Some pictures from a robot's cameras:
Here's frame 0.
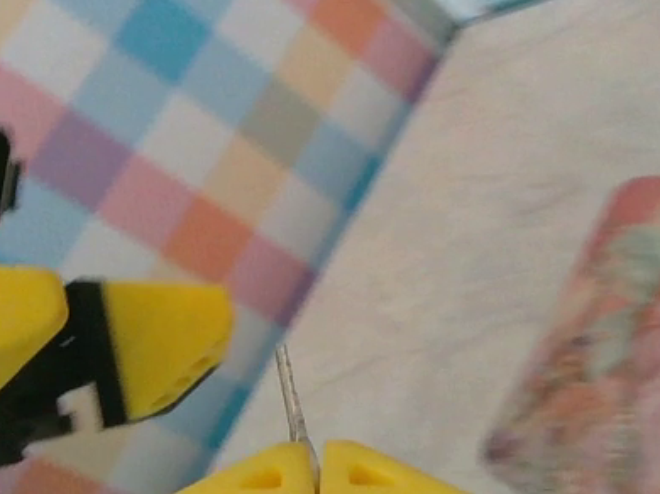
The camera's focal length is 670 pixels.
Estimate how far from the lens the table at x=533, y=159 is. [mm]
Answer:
592
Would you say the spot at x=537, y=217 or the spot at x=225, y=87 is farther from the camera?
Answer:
spot at x=225, y=87
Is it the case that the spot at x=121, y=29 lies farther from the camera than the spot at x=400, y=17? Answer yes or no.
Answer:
no
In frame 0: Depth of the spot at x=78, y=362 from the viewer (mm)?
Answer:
265
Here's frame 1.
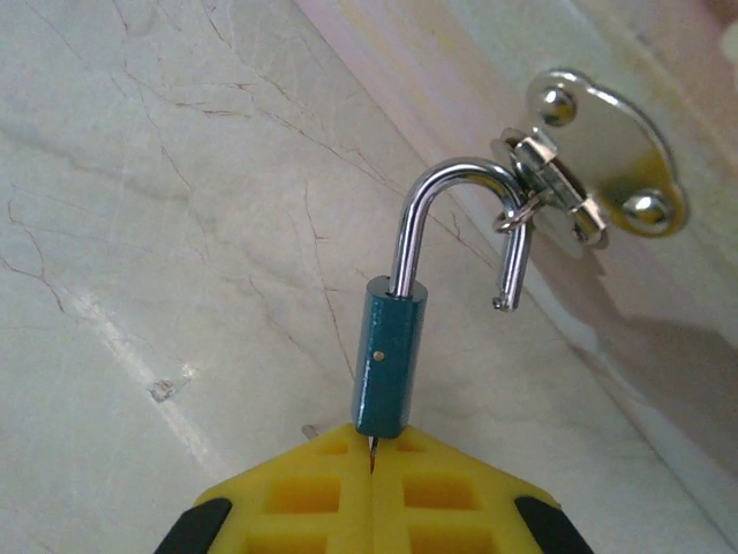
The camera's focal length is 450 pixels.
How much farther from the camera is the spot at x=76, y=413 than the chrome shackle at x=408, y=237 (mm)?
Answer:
56
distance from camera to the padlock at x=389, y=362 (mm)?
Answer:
72
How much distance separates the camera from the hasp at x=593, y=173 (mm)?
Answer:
53
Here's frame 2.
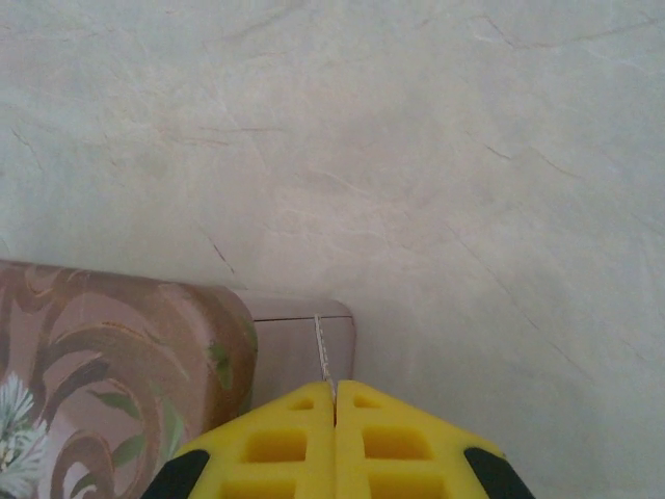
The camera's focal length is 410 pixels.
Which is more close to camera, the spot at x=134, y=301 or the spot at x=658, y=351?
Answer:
spot at x=134, y=301
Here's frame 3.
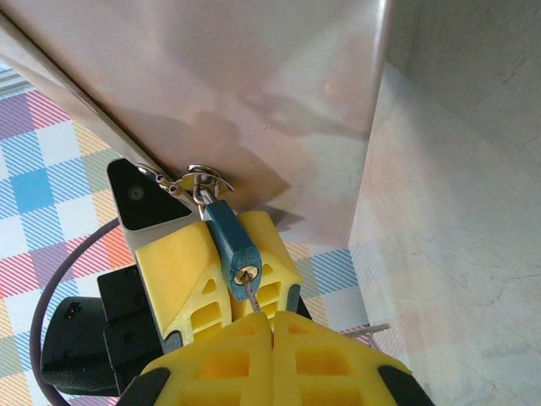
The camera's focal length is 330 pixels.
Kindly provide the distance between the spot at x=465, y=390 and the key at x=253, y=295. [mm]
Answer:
258
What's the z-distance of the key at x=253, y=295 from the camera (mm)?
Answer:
113
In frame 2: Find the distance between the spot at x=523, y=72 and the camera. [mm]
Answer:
142
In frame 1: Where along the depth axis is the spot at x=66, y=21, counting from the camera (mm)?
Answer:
133
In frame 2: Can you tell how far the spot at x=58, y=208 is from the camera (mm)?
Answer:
237
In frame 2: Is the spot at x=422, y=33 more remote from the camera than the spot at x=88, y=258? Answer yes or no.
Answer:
no
